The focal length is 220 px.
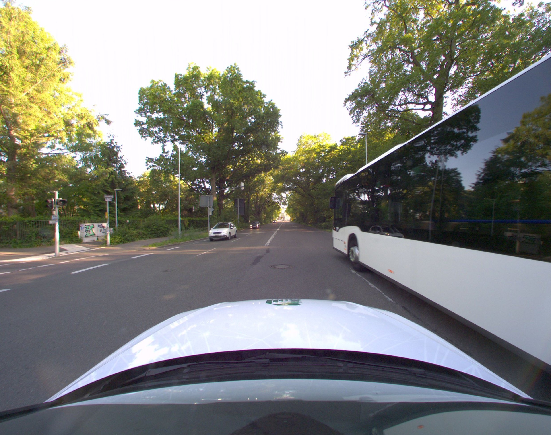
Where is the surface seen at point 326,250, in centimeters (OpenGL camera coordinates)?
(240, -154, -1012)

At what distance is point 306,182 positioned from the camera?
3821 cm

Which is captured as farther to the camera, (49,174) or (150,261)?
(49,174)

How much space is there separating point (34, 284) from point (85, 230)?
1395cm

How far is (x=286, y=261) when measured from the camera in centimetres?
769

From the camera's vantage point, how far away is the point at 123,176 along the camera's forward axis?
84.1ft

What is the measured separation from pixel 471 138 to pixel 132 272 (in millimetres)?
8665

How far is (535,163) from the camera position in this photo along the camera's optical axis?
3036mm

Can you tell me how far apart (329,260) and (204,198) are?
20.2 m

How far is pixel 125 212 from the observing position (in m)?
25.5

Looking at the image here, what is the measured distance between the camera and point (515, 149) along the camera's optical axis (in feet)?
11.4

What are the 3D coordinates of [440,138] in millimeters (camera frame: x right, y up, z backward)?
(2199, 1036, -2815)

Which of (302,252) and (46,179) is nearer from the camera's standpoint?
(302,252)

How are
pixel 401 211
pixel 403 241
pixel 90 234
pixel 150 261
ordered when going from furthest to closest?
pixel 90 234
pixel 150 261
pixel 401 211
pixel 403 241

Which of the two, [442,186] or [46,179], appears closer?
[442,186]

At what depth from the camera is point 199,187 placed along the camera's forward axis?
31.9 m

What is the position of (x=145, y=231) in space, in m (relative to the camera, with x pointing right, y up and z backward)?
(-11.44, -1.24, -19.36)

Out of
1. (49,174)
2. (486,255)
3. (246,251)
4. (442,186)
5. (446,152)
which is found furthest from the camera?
(49,174)

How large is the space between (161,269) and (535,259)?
818 cm

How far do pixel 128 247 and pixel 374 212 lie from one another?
51.2 ft

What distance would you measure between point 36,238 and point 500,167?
24.0 m

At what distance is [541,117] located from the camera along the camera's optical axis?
1.78 meters

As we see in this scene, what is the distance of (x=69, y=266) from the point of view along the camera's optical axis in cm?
854
